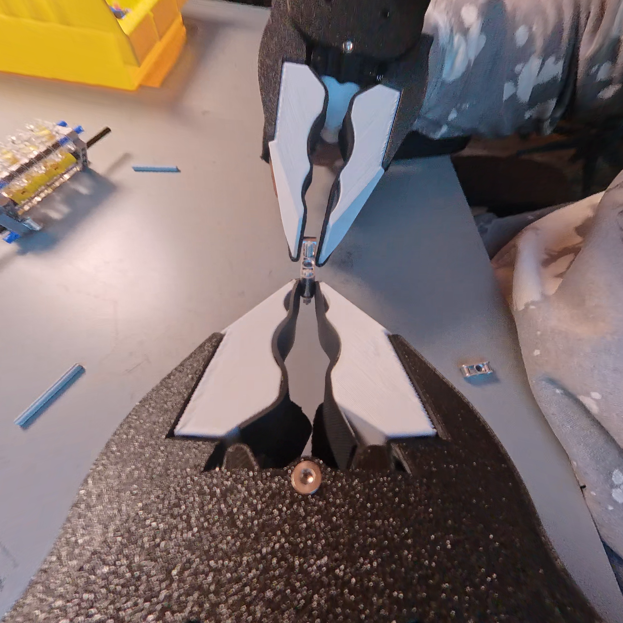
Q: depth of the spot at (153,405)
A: 70 mm
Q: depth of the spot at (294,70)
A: 141 mm
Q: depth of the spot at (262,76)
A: 140 mm
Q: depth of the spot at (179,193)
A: 239 mm
